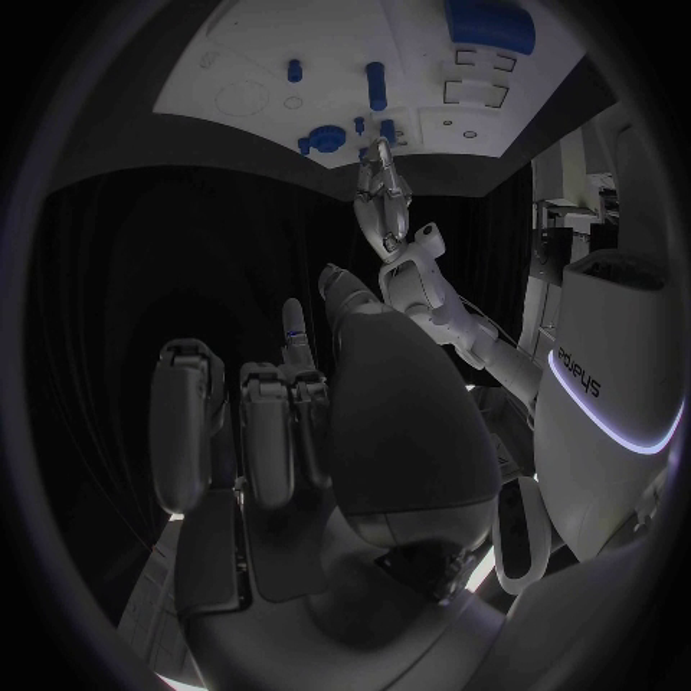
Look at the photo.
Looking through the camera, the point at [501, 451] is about 191.1 cm away.
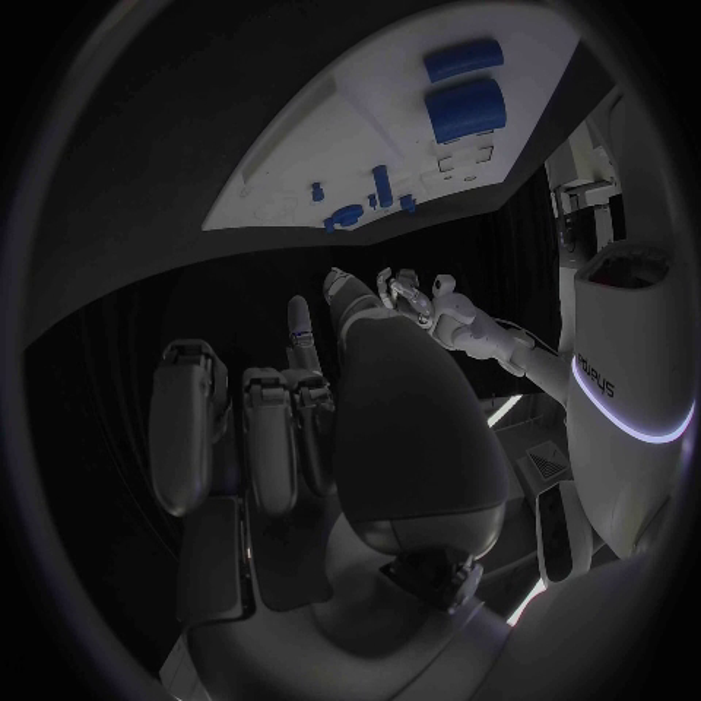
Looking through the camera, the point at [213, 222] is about 20.2 cm away.
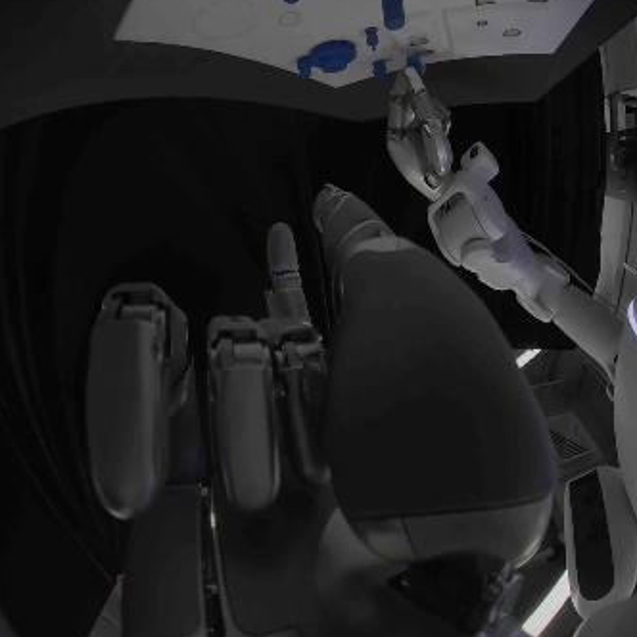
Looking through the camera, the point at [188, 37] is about 17.4 cm away.
